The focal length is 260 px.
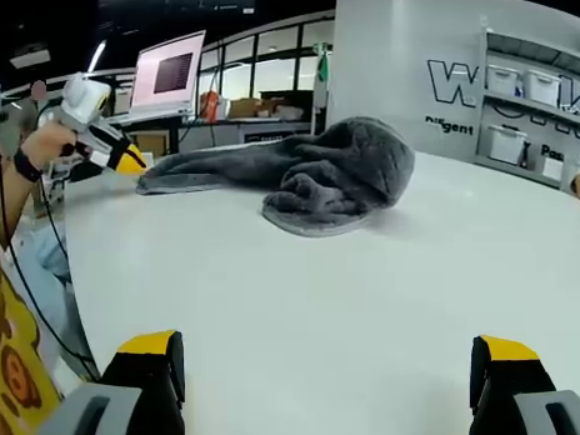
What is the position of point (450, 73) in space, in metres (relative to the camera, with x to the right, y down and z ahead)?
(1.492, -1.407, 1.903)

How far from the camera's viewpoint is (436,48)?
1.89 m

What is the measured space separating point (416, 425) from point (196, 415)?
0.345 feet

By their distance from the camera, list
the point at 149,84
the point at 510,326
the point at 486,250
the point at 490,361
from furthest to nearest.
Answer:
the point at 149,84, the point at 486,250, the point at 510,326, the point at 490,361

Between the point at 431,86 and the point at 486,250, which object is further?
the point at 431,86

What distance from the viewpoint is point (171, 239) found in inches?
10.27

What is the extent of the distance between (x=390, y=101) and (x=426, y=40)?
793 millimetres

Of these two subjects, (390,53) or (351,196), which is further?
(390,53)

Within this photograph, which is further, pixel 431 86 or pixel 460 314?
pixel 431 86

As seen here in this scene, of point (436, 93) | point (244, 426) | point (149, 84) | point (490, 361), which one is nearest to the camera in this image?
point (490, 361)

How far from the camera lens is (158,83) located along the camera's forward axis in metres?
0.70

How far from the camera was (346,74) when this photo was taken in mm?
2490

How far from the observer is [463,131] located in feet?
6.61

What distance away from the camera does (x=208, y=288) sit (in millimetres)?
191

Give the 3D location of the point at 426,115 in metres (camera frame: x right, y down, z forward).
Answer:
(1.308, -1.006, 2.181)

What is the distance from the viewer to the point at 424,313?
0.16 m

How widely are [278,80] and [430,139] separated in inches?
107.35

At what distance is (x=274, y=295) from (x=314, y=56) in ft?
13.15

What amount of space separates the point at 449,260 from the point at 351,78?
9.066ft

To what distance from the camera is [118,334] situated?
136 millimetres

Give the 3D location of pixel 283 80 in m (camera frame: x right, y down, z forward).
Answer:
(-0.169, -2.185, 3.829)

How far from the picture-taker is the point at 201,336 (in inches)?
5.74

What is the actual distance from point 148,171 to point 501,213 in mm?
631
